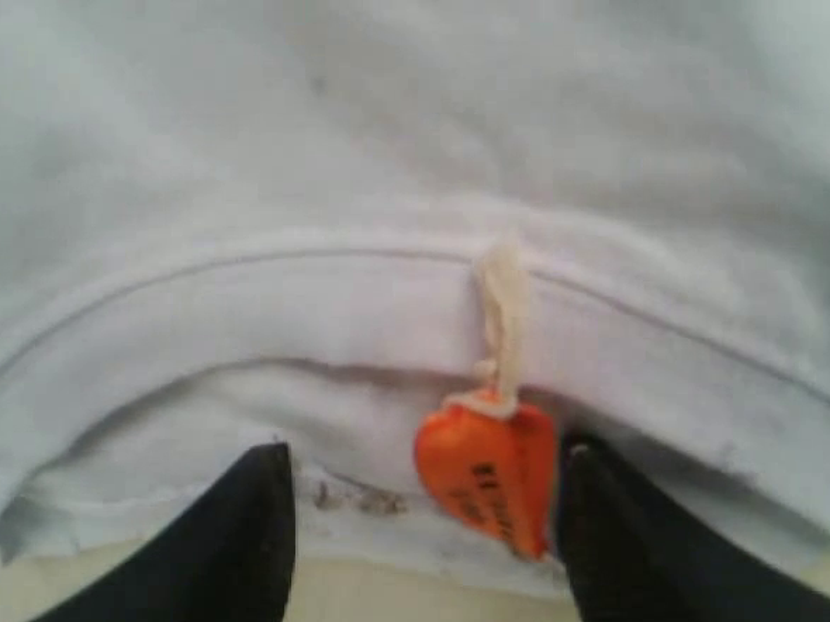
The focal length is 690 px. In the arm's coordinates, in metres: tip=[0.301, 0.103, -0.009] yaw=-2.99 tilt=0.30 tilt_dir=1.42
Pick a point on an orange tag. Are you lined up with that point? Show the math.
Orange tag: pixel (488, 472)
Spot straight below the gripper: (428, 455)
Offset right in the image ~ 0.010 m
Offset up in the image ~ 0.008 m (measured parallel to the ground, though from here the point appears below the landing spot)
Image right, in the arm's axes = (cos(yaw), sin(yaw)) = (cos(-2.99), sin(-2.99)) = (-0.989, -0.151)
Image up, in the arm's axes = (-sin(yaw), cos(yaw)) = (0.151, -0.989)
Move = offset right * image right + offset up * image up = 0.010 * (-0.989, -0.151) + 0.008 * (0.151, -0.989) = (-0.009, -0.009) m
Target = tip + move = (0.301, 0.103) + (-0.009, -0.009) = (0.292, 0.094) m
Length of the move = sqrt((-0.009)**2 + (-0.009)**2) = 0.013 m
Lined up (within 0.02 m)? 0.013 < 0.02, so yes
